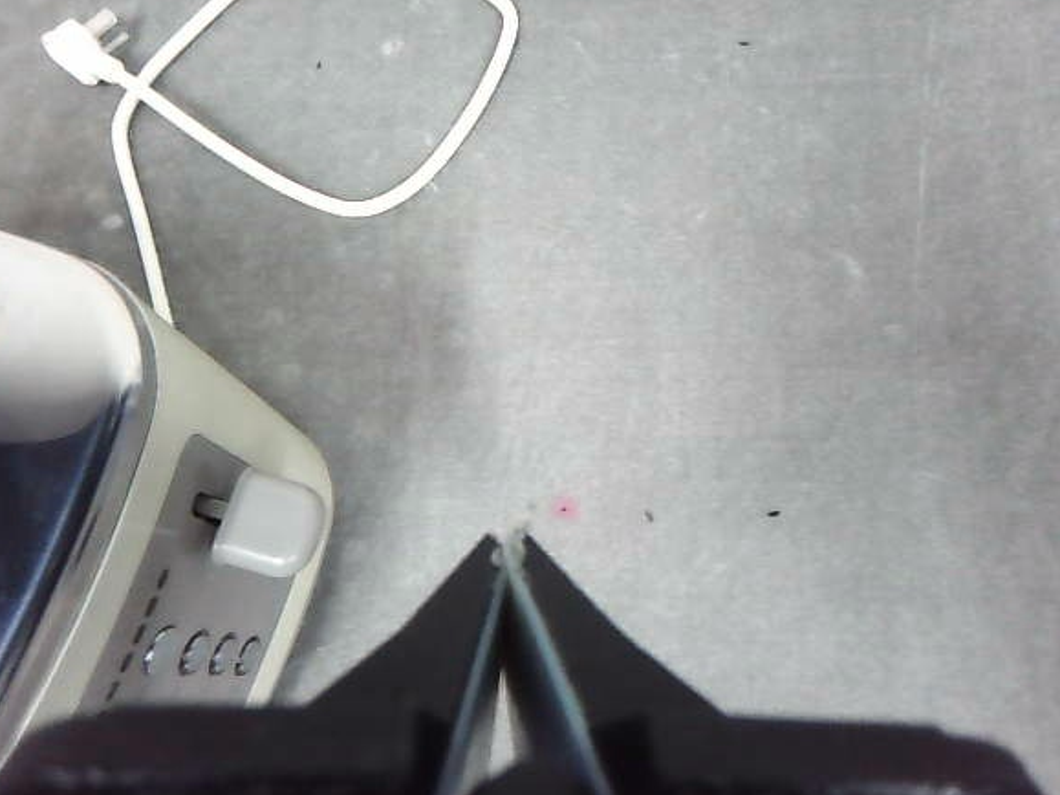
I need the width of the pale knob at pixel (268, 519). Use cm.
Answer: 2.6 cm
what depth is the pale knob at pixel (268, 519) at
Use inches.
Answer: 8.8 in
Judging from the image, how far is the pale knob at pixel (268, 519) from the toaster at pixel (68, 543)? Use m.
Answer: 0.049 m
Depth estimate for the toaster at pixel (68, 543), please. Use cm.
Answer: 19.2 cm
